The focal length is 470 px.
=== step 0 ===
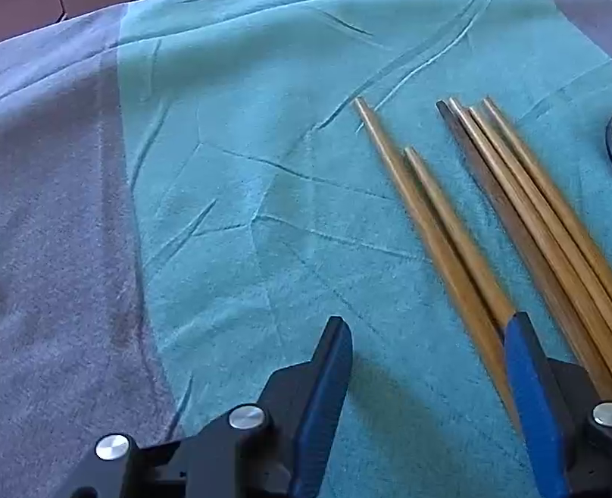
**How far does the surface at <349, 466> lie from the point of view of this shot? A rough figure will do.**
Approx. 0.11 m.

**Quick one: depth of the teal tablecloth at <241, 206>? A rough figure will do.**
Approx. 0.15 m.

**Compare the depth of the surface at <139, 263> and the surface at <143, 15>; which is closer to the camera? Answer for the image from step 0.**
The surface at <139, 263>.

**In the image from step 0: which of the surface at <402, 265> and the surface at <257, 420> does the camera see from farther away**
The surface at <402, 265>.

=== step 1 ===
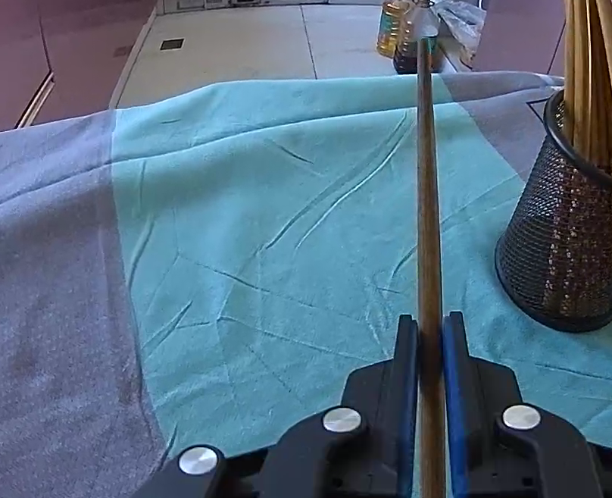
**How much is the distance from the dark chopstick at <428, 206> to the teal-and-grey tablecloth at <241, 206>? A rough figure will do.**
Approx. 0.13 m.

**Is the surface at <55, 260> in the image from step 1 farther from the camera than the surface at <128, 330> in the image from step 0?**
Yes.

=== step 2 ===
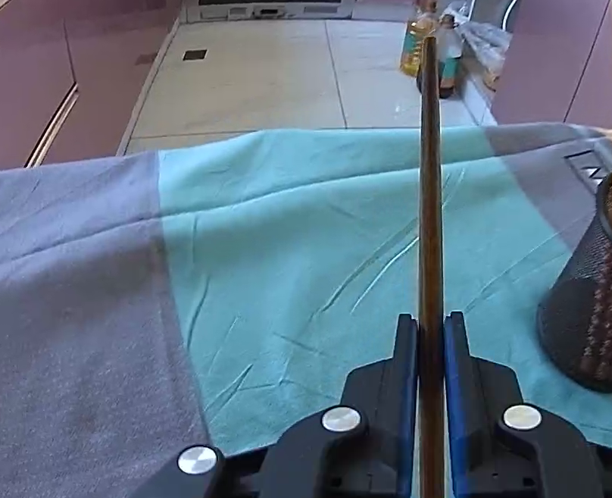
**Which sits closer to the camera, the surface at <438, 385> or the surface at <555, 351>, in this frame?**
The surface at <438, 385>.

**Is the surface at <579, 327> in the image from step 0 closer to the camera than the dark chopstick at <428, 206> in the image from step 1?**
Yes.

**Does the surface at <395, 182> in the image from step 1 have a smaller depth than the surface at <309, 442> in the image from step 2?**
No.

